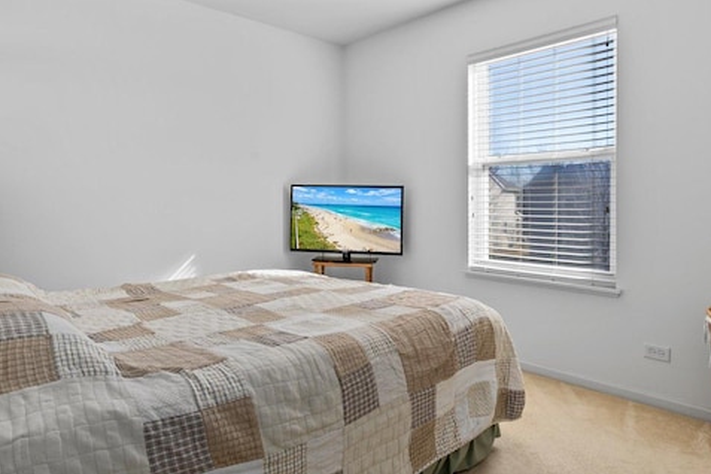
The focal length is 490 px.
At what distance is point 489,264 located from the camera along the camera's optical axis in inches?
140

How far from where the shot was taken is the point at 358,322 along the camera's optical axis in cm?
173

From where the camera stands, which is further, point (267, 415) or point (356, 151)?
point (356, 151)

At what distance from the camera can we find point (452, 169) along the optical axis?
3681 mm

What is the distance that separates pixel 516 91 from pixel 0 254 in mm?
3326

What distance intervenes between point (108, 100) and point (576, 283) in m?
3.13

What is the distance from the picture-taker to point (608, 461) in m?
2.19

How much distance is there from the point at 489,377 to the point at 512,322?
1.49 meters

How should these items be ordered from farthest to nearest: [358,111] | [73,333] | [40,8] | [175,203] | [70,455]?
[358,111]
[175,203]
[40,8]
[73,333]
[70,455]

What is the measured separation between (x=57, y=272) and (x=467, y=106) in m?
2.92

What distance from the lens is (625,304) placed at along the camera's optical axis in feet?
9.47

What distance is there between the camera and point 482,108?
355 cm

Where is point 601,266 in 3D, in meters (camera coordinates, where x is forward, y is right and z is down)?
(3.02, 1.44, 0.17)

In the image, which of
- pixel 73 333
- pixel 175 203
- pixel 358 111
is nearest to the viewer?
pixel 73 333

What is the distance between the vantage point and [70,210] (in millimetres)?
2875

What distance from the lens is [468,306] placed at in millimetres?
2035

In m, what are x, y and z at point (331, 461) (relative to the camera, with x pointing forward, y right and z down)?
(1.37, -0.07, 0.61)

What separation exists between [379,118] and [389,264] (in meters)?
1.24

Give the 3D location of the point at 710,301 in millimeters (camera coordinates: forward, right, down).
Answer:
(2592, 1760, 319)

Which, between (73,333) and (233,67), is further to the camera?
(233,67)

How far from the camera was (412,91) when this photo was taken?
3.90 metres

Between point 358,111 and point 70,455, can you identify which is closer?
point 70,455

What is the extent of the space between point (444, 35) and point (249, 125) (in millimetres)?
1623
